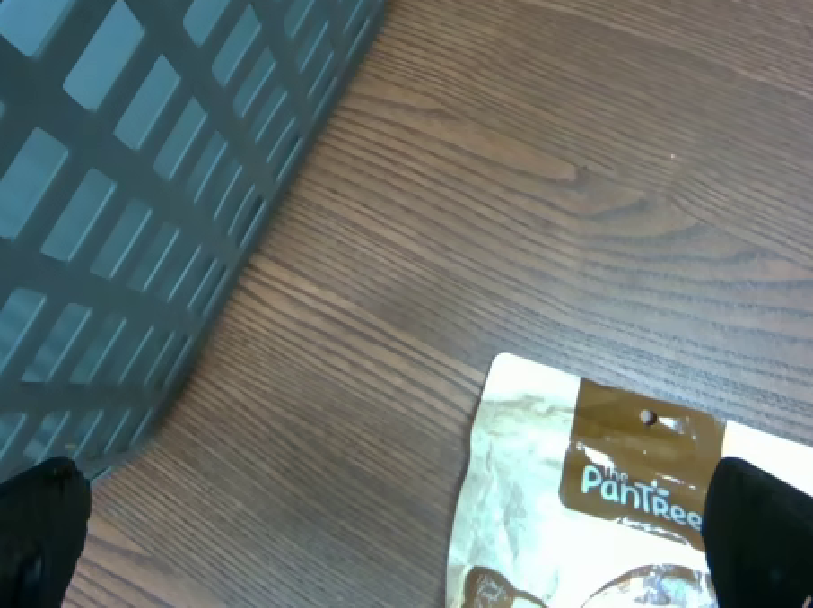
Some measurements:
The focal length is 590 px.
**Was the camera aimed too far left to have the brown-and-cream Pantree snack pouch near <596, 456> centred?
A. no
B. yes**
B.

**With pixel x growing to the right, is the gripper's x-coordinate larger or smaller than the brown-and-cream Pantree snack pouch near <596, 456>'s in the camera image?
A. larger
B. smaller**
B.

